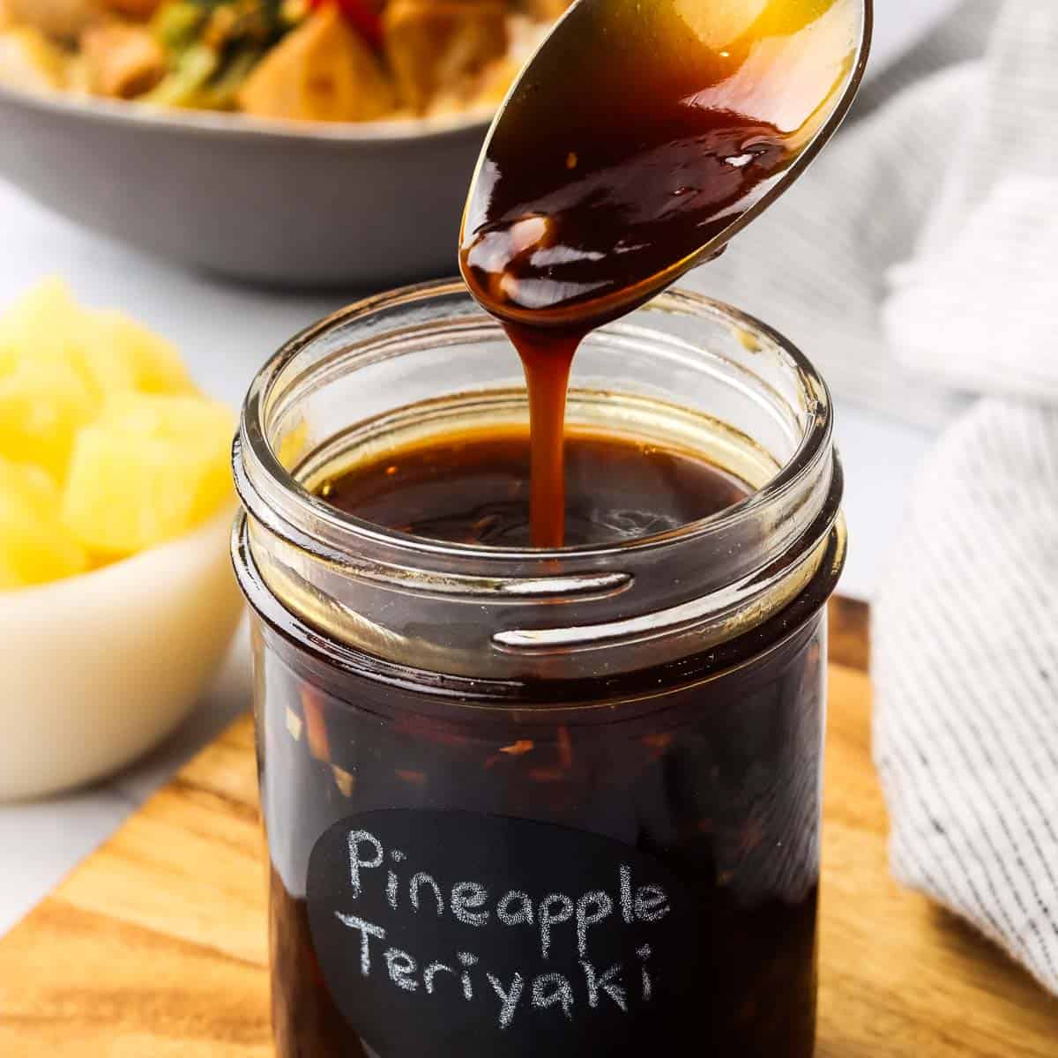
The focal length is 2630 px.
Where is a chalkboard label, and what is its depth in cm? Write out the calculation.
Pixel: (502, 936)
Endpoints: (308, 905), (698, 974)
Size in pixels = sqrt((698 - 308)**2 + (974 - 905)**2) = 396 px
True size ~ 4.6 cm
Distance from the camera = focal length * true size / size in pixels = 2630 * 4.6 / 396 = 30.6 cm
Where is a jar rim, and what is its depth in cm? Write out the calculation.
Pixel: (369, 533)
Endpoints: (234, 453), (830, 432)
Size in pixels = sqrt((830 - 234)**2 + (453 - 432)**2) = 596 px
True size ~ 6.8 cm
Distance from the camera = focal length * true size / size in pixels = 2630 * 6.8 / 596 = 30.0 cm
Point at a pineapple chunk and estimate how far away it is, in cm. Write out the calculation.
Pixel: (147, 472)
Endpoints: (75, 531), (226, 408)
Size in pixels = sqrt((226 - 75)**2 + (531 - 408)**2) = 195 px
True size ~ 3.0 cm
Distance from the camera = focal length * true size / size in pixels = 2630 * 3.0 / 195 = 40.5 cm
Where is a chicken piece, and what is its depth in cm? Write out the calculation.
Pixel: (122, 60)
Endpoints: (80, 46), (164, 75)
Size in pixels = sqrt((164 - 80)**2 + (75 - 46)**2) = 89 px
True size ~ 2.0 cm
Distance from the camera = focal length * true size / size in pixels = 2630 * 2.0 / 89 = 59.1 cm
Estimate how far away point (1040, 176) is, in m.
0.524
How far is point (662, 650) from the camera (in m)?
0.293
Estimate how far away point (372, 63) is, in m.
0.584
